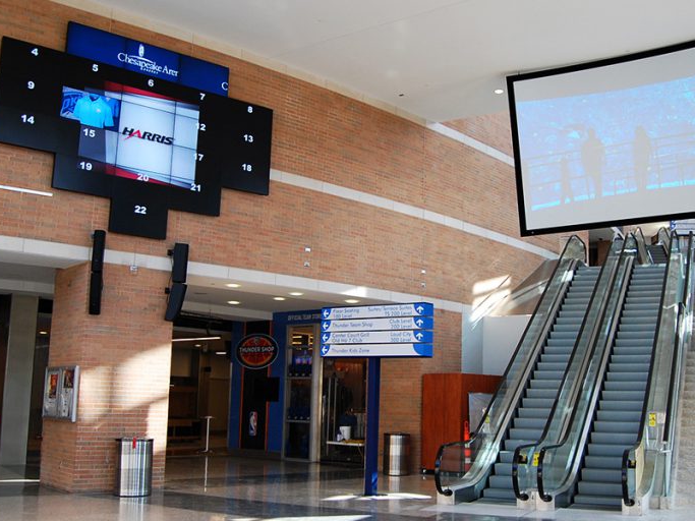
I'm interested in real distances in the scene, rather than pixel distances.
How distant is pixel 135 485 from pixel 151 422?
1.04m

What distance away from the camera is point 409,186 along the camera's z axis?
15.9 meters

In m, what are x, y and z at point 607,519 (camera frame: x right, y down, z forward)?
(2.84, 2.83, 8.86)

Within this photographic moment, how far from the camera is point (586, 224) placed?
13.7 m

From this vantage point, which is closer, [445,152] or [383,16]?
[383,16]

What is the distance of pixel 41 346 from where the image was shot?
19.3 m

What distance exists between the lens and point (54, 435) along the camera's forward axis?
11716 millimetres

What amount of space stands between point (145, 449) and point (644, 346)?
7813 millimetres

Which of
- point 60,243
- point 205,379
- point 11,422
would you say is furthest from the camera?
point 205,379

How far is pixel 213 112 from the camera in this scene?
12.8 meters

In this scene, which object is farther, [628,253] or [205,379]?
[205,379]

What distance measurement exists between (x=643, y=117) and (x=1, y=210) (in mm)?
9758

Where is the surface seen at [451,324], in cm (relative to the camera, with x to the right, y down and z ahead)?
(207, 127, 1636)

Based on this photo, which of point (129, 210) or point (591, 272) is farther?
point (591, 272)

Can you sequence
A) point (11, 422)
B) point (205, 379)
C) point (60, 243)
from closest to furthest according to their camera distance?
point (60, 243), point (11, 422), point (205, 379)

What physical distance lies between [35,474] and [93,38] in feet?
23.0

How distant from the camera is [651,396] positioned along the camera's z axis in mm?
10697

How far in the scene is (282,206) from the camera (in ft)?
44.6

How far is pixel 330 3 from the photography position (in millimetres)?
11727

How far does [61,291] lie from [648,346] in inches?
355

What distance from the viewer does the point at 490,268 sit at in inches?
707

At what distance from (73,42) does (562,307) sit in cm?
944

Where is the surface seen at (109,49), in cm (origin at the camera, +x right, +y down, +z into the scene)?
(-335, -298, 1186)
